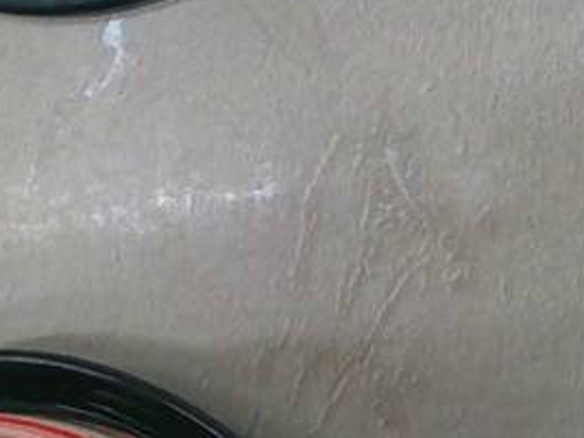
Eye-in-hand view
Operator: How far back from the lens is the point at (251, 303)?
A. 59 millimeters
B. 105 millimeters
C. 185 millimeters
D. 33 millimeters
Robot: C
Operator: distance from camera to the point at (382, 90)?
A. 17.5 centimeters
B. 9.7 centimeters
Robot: A
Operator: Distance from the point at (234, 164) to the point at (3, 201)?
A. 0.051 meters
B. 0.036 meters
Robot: A
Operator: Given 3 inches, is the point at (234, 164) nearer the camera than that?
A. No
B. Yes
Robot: A
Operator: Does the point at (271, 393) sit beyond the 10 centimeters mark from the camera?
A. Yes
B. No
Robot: A
